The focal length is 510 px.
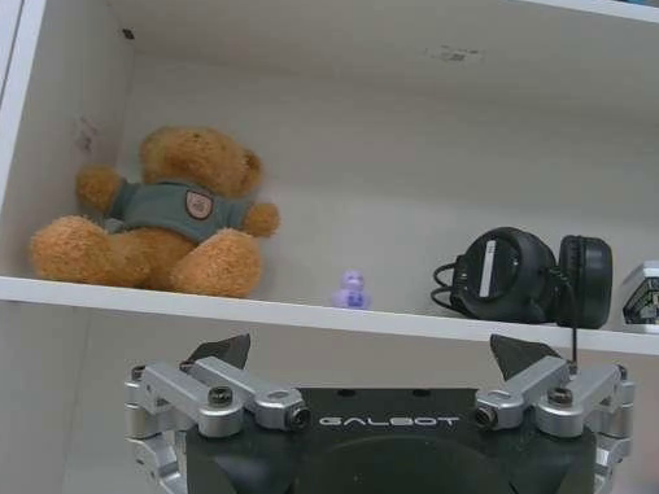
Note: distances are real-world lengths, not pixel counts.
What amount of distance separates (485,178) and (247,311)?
17.41 inches

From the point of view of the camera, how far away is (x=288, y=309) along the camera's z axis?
1.431ft

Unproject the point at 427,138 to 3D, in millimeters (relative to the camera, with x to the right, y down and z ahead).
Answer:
(141, -157, 722)

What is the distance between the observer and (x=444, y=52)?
61.2 cm

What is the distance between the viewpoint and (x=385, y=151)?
0.714m

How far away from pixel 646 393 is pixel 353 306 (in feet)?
1.567

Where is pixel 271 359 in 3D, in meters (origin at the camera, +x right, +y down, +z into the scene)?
(-0.073, 0.145, 0.661)

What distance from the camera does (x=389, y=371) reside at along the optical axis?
2.205 feet

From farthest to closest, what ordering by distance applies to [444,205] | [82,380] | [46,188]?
1. [444,205]
2. [82,380]
3. [46,188]

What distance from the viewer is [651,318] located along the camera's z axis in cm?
55.9

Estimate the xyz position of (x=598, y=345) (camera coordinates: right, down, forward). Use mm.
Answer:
(247, 91, 460)

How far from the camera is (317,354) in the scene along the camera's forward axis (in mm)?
667

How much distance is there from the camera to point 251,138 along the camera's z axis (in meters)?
0.698

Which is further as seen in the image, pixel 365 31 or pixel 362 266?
pixel 362 266

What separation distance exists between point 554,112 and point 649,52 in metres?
0.182

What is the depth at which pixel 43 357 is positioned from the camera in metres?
0.537

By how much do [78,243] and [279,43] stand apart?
0.351 meters

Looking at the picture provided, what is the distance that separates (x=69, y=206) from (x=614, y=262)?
0.719 m

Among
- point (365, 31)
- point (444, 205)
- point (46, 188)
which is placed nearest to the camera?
point (46, 188)

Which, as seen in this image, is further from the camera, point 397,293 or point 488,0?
point 397,293

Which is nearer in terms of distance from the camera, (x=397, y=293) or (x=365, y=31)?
(x=365, y=31)

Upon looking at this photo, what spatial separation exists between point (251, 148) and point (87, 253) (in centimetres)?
30.8

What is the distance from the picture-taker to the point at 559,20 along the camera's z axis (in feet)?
1.721
